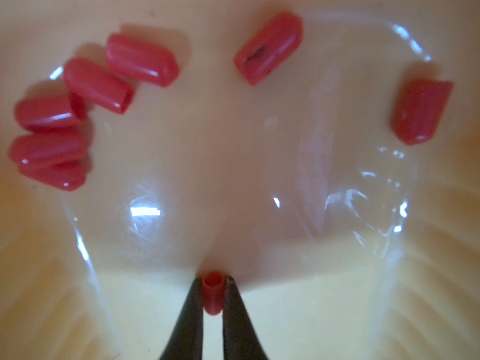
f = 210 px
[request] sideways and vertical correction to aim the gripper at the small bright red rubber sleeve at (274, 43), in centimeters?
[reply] right 1.6 cm, then up 9.1 cm
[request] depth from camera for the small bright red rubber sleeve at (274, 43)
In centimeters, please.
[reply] approximately 5.6 cm
